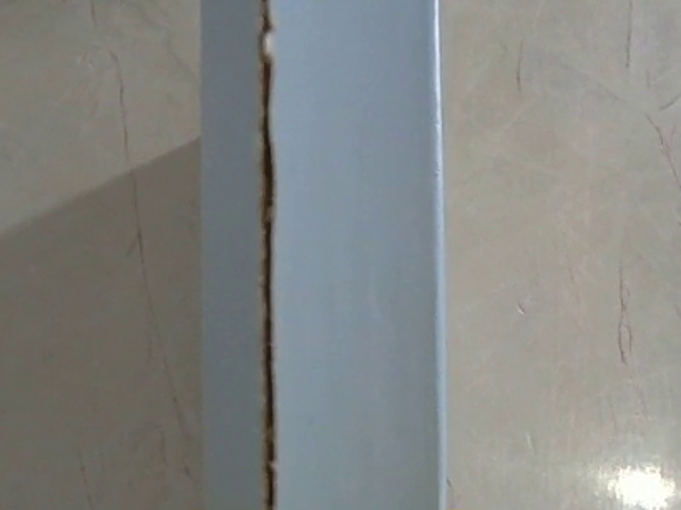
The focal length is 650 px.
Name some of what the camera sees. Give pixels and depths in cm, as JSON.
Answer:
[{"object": "box", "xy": [331, 240], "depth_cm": 7.2}]

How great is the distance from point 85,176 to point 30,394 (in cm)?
7.2

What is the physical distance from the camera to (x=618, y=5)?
0.234m

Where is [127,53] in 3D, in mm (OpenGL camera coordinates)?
(-70, 66, -218)

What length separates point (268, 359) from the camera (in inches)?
2.67

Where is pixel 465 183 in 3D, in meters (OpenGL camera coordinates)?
(0.041, 0.023, -0.220)

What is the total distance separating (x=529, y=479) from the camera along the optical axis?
0.209 metres

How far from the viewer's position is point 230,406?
0.072 metres

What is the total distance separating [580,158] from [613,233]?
0.090 ft

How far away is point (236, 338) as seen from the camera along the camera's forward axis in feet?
0.235

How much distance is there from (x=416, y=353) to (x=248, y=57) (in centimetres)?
3.8

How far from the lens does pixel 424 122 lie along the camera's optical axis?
0.259 ft

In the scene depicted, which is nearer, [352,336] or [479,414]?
[352,336]

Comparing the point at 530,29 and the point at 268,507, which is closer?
the point at 268,507

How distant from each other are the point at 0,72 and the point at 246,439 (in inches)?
7.61

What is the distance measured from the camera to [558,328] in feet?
0.709

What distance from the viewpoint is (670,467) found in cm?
21.3

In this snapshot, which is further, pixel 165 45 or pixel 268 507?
pixel 165 45
